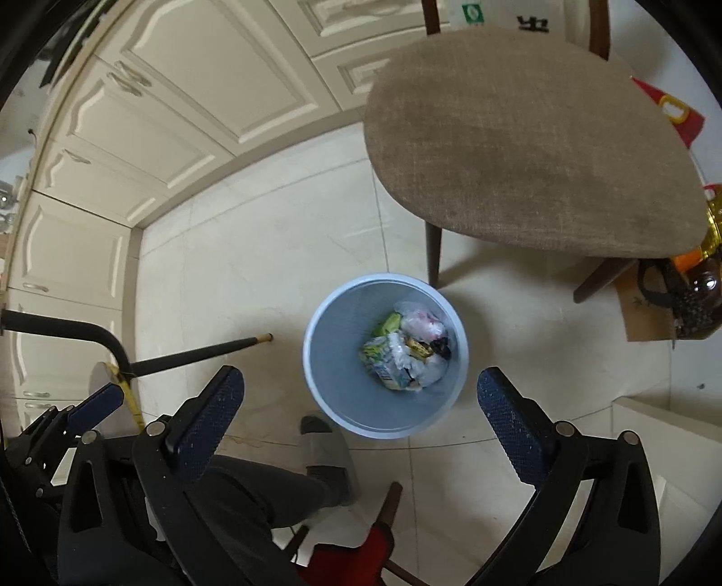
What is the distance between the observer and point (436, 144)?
22.8cm

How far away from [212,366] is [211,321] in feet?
0.502

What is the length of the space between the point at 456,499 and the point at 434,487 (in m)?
0.074

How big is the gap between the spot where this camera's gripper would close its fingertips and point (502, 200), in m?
0.180

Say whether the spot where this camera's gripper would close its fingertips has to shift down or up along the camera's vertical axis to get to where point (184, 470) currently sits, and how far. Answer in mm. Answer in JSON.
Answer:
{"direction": "down", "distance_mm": 17}

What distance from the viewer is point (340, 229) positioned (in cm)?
74.5

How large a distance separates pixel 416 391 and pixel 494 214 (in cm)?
46.0

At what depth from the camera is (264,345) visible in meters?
0.770

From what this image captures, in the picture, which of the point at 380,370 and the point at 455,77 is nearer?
the point at 455,77

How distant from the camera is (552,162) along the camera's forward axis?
0.635 feet

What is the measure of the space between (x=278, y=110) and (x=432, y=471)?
3.545 ft

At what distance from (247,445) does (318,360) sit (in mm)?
560

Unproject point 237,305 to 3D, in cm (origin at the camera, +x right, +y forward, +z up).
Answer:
(-38.6, 82.4, -4.4)

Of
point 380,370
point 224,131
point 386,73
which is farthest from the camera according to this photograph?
point 224,131

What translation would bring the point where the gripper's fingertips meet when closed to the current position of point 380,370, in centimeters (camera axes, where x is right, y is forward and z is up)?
(4.6, 45.6, -13.4)

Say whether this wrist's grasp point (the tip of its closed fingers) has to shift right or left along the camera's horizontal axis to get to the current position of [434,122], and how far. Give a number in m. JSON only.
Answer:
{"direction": "right", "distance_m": 0.074}

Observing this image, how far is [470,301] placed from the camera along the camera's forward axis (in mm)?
620

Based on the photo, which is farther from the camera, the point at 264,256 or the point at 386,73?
the point at 264,256

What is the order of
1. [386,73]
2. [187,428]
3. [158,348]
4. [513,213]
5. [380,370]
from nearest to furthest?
[187,428] < [513,213] < [386,73] < [380,370] < [158,348]

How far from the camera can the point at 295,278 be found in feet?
2.520

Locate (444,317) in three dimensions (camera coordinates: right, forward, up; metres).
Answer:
(0.157, 0.496, -0.048)

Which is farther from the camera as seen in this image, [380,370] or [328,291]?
[328,291]

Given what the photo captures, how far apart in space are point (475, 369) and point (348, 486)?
1.453ft

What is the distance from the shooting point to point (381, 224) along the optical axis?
71.1 centimetres

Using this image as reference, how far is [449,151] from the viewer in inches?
8.77

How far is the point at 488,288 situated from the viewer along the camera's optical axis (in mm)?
611

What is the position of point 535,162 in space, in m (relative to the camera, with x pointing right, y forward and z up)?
(0.163, 0.198, 0.119)
